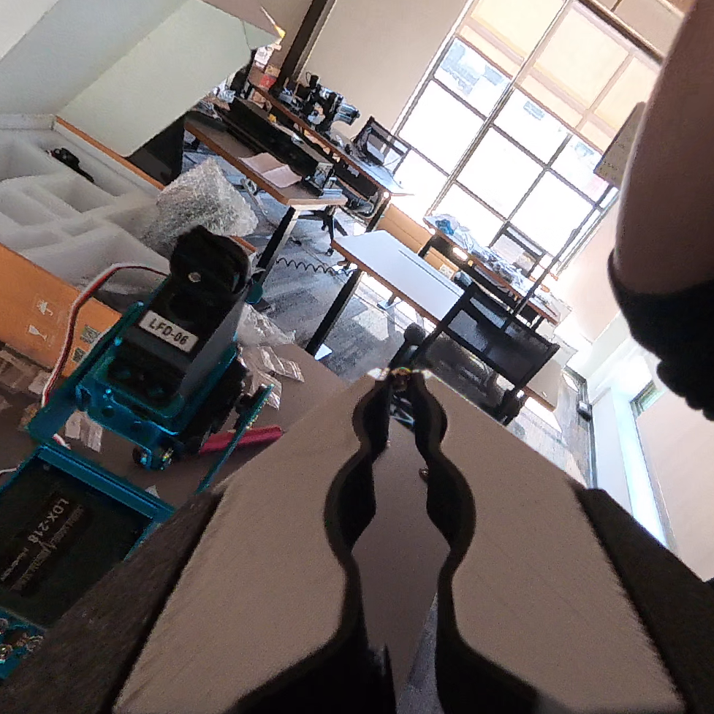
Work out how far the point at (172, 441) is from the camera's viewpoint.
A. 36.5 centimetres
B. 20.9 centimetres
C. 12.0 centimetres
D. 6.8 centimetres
B
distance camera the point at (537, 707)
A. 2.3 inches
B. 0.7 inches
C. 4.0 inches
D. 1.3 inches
A
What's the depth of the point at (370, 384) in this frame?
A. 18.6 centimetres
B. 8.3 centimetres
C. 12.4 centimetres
C
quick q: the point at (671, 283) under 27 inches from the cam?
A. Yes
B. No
A
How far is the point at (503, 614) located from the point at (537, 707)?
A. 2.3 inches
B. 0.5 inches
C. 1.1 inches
B
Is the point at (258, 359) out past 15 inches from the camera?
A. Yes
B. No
A
